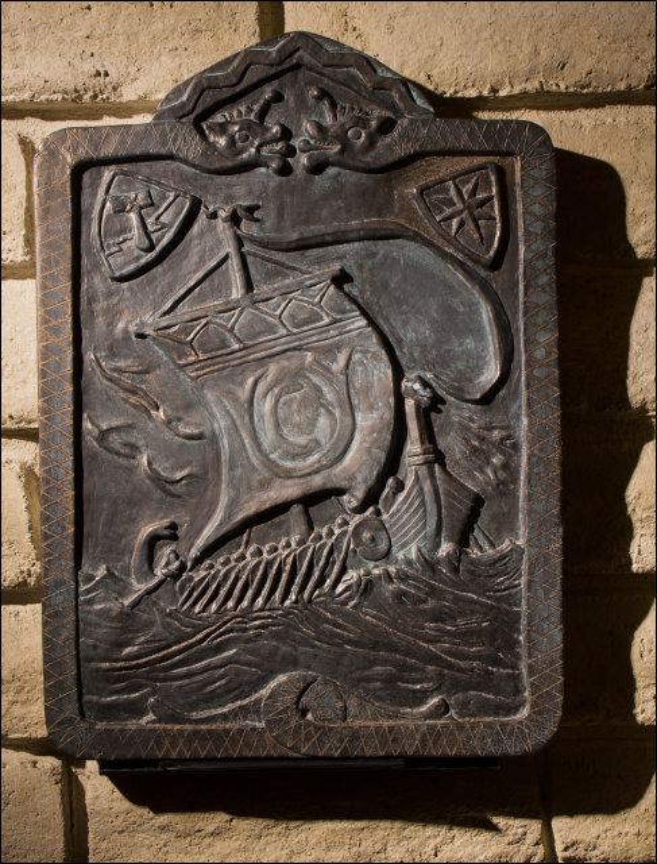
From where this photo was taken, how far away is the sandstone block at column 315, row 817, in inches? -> 44.2 in.
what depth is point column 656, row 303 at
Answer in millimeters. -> 1124 mm.
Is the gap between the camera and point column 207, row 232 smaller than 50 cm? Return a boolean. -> False
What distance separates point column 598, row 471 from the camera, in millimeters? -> 1119 mm.
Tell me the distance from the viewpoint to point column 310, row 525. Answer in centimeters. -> 106.1 cm.
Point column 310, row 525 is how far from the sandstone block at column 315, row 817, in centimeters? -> 26.4 cm.
